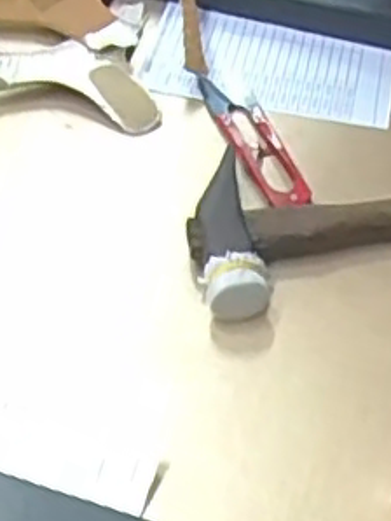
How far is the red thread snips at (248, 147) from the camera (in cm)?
52.2
